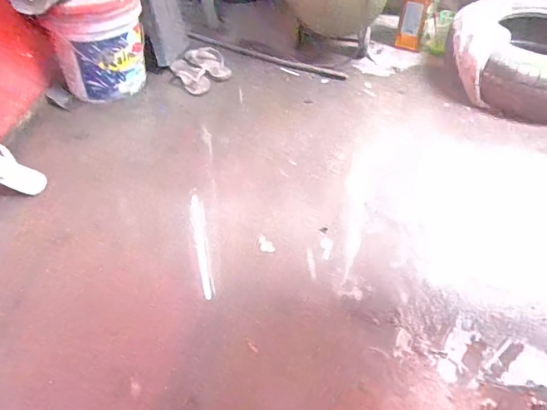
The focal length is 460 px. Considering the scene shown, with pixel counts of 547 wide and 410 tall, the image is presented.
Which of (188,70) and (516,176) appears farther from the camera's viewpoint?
(188,70)

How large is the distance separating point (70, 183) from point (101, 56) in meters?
0.431

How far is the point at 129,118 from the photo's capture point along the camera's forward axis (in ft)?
5.430

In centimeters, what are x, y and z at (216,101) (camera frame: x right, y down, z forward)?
(-20.7, -37.4, 167.0)

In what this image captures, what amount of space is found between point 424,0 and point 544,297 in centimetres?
123.9

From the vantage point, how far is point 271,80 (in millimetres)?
1664

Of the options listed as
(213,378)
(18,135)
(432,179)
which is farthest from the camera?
(432,179)

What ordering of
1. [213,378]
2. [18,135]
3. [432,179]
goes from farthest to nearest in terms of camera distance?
1. [432,179]
2. [18,135]
3. [213,378]

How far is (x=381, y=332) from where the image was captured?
94.4 cm

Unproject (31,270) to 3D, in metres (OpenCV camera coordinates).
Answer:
(-0.628, 0.170, 1.207)

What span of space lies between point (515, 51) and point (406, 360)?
1.033 meters

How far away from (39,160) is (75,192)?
16.1 centimetres

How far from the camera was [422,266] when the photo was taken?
3.507 feet

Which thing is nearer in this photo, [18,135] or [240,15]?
[18,135]

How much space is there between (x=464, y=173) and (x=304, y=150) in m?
0.517

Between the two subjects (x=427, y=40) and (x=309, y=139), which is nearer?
(x=309, y=139)

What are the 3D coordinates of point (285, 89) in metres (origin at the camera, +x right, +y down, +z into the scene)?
(0.045, -0.413, 1.641)

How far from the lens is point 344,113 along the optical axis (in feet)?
5.228

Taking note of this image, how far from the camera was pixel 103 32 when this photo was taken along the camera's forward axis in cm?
146.0

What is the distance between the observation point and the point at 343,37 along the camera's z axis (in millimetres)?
1710

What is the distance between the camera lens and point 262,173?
1.526m

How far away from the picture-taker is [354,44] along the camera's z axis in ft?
5.645

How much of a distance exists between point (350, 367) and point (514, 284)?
0.408m
